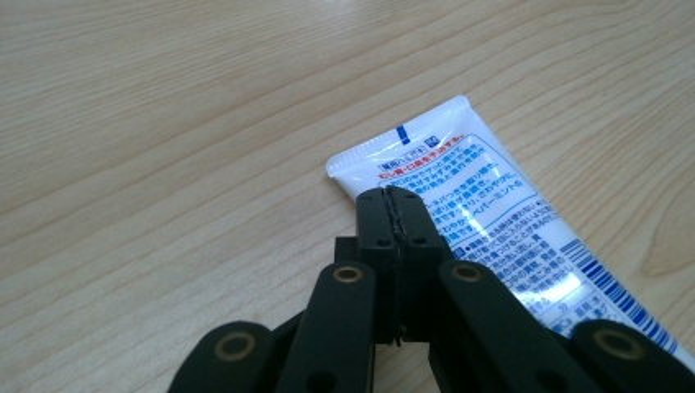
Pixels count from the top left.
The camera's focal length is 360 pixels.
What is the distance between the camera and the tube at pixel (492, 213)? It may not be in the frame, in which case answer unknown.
4.3 inches
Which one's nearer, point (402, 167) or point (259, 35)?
point (402, 167)
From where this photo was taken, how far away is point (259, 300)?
4.5 inches
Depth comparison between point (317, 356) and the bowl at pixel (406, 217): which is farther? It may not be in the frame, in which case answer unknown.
unknown
